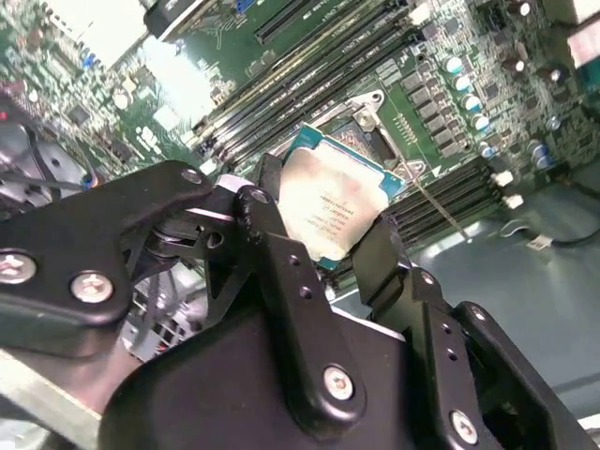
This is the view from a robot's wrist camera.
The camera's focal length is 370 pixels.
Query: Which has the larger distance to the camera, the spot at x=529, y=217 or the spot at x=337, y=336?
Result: The spot at x=529, y=217
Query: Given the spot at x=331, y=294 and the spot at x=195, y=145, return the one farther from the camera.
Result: The spot at x=331, y=294
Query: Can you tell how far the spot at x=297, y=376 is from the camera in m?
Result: ~0.061 metres
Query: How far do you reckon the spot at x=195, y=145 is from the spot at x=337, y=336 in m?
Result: ~0.195 metres
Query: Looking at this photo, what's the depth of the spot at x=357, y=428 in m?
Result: ~0.064 metres
